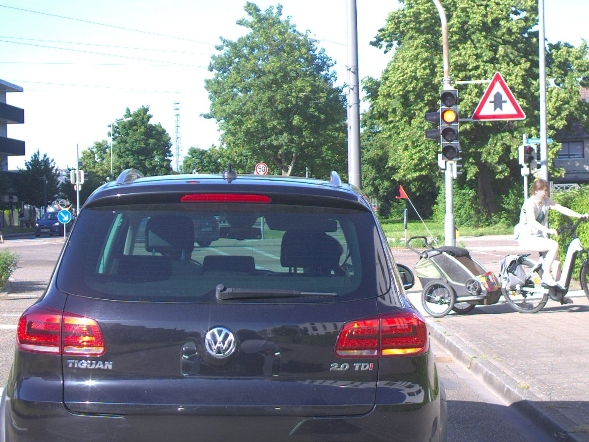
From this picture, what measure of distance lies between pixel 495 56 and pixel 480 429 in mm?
41634

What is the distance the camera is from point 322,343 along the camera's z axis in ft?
15.6

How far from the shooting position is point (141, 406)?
4.79m

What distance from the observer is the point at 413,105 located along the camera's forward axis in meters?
52.0

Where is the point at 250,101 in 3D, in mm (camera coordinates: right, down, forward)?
(-2343, -6289, 66983)

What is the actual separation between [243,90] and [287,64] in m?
5.06

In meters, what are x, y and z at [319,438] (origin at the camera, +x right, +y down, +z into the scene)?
(0.09, 0.80, 4.67)

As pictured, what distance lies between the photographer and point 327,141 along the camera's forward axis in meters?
68.3

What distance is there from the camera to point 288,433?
15.3 feet

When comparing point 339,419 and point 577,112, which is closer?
point 339,419

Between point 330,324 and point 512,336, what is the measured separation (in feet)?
30.9

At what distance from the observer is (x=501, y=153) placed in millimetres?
49024

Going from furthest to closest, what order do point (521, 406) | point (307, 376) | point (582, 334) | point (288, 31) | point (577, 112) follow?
1. point (288, 31)
2. point (577, 112)
3. point (582, 334)
4. point (521, 406)
5. point (307, 376)

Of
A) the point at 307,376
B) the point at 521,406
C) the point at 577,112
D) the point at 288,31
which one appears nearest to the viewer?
the point at 307,376

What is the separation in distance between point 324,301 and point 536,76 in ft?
152

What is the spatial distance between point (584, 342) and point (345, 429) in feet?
29.2

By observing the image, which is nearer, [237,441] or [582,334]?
[237,441]

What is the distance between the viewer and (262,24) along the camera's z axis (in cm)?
6884

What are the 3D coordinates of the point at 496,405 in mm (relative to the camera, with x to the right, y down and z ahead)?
(1593, 1445, 9950)

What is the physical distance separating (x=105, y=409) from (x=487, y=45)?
4692 centimetres

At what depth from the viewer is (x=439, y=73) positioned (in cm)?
4843

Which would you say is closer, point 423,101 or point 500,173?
point 423,101

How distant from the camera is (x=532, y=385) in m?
10.3
